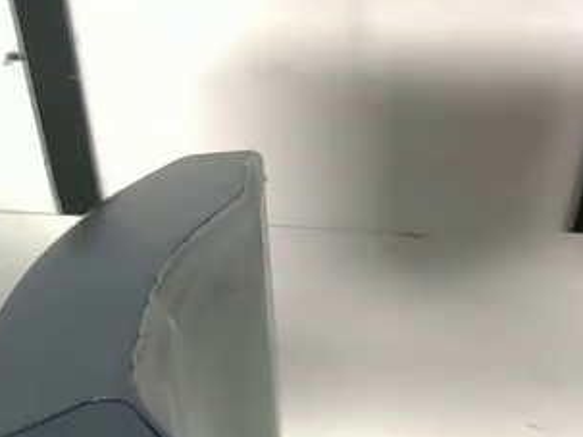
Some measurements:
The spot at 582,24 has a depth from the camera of 23.1 cm.
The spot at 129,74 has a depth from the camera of 25.1 cm.
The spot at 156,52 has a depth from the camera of 24.6 cm.
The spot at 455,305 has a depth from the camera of 29.8 cm.
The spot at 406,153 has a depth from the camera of 26.1 cm.
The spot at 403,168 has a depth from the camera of 26.4 cm.
